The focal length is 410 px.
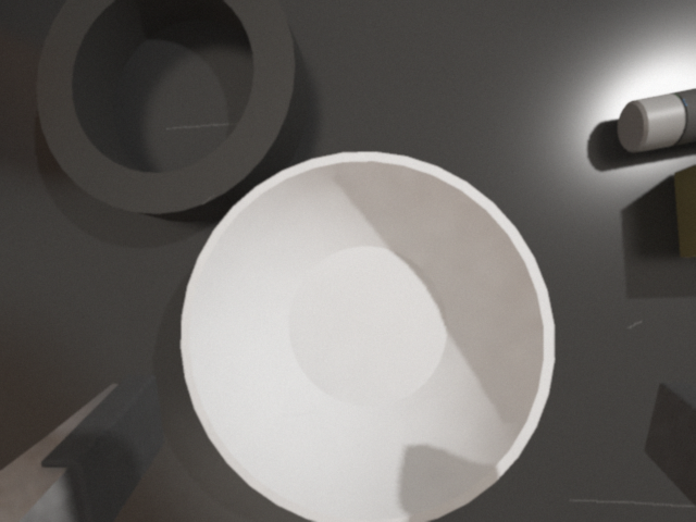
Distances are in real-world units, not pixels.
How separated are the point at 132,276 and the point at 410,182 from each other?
5.11 inches

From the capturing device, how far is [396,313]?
6.44 inches

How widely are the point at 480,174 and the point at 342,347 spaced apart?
89 mm

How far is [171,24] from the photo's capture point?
0.186m

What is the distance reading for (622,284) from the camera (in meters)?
0.157

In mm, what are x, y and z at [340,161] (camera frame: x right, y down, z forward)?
(-2, -33, 136)

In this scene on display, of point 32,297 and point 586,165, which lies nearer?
point 586,165

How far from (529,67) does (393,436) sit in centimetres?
15.4

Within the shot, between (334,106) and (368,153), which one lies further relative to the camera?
(334,106)

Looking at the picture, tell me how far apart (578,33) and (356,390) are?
167 millimetres

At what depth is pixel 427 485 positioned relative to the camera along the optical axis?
136 millimetres

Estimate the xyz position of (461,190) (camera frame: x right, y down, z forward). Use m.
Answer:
(0.036, -0.022, 0.130)

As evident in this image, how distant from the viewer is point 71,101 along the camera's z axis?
16.5cm

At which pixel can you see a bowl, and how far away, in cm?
[368, 339], 16.5 cm

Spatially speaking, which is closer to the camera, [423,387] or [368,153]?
[368,153]

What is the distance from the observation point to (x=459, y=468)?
13.4 centimetres

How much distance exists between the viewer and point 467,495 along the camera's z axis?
0.413 ft

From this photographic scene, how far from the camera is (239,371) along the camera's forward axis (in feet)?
0.508
